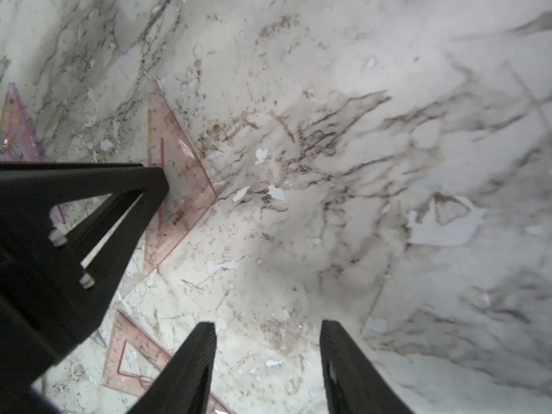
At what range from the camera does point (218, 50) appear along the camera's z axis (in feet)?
0.396

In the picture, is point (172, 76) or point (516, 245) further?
point (172, 76)

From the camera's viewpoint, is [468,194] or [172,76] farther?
[172,76]

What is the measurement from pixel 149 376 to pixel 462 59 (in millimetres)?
237

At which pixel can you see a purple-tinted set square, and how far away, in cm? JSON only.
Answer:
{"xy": [16, 125], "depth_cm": 18.7}

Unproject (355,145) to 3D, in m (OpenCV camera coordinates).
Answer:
(0.034, -0.025, 0.102)

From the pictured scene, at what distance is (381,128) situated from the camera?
0.099m

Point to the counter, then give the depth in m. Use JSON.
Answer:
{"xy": [377, 160], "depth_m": 0.100}

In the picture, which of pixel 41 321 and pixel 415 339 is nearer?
pixel 41 321

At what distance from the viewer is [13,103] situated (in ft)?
0.615

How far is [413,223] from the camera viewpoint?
0.097 meters

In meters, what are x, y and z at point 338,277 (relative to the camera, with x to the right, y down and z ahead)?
(0.028, 0.030, 0.109)

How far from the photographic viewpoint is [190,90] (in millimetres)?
129

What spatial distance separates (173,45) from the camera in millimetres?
130

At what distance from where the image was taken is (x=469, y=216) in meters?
0.091

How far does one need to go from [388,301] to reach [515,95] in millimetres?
83

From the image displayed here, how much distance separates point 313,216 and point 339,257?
21 millimetres

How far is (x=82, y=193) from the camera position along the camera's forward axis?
85 mm

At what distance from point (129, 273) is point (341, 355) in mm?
149
